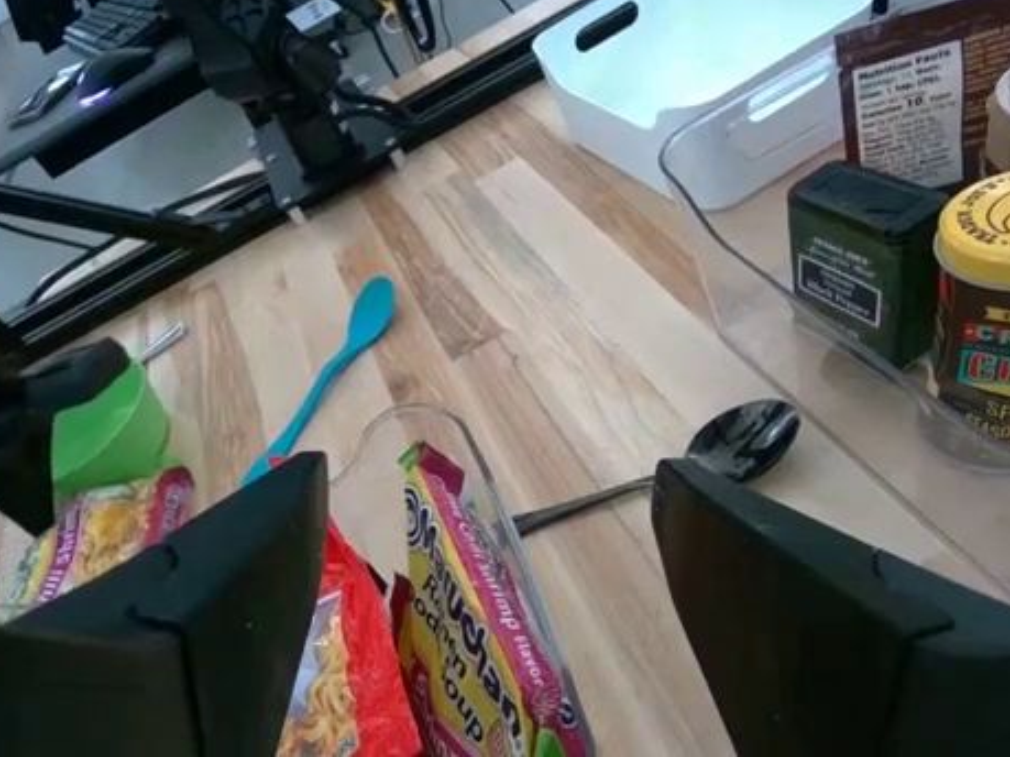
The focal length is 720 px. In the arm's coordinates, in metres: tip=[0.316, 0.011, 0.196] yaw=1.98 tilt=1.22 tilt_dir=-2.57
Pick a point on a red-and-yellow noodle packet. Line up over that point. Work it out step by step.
Red-and-yellow noodle packet: pixel (493, 709)
Spot straight below the gripper: below the image
Error right in the image ≈ -0.042 m
Error up in the image ≈ 0.018 m
Image right, in the arm's axes = (cos(yaw), sin(yaw)) = (cos(1.98), sin(1.98)) = (-0.398, 0.917)
Image up, in the arm's axes = (-sin(yaw), cos(yaw)) = (-0.917, -0.398)
Move = error right · image right + error up · image up = -0.042 · (-0.398, 0.917) + 0.018 · (-0.917, -0.398) = (0.000, -0.046) m
Target = tip + move = (0.316, 0.011) + (0.000, -0.046) = (0.316, -0.035) m
Length of the move = √(0.000² + (-0.046)²) = 0.046 m
Already lined up (within 0.02 m)? 0.046 ≥ 0.02, so no
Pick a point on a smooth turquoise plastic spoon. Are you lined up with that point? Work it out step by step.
Smooth turquoise plastic spoon: pixel (370, 317)
Spot straight below the gripper: below the image
Error right in the image ≈ -0.139 m
Error up in the image ≈ 0.332 m
Image right, in the arm's axes = (cos(yaw), sin(yaw)) = (cos(1.98), sin(1.98)) = (-0.398, 0.917)
Image up, in the arm's axes = (-sin(yaw), cos(yaw)) = (-0.917, -0.398)
Move = error right · image right + error up · image up = -0.139 · (-0.398, 0.917) + 0.332 · (-0.917, -0.398) = (-0.249, -0.260) m
Target = tip + move = (0.316, 0.011) + (-0.249, -0.260) = (0.067, -0.249) m
Length of the move = √((-0.249)² + (-0.260)²) = 0.360 m
Lined up (within 0.02 m)? 0.360 ≥ 0.02, so no
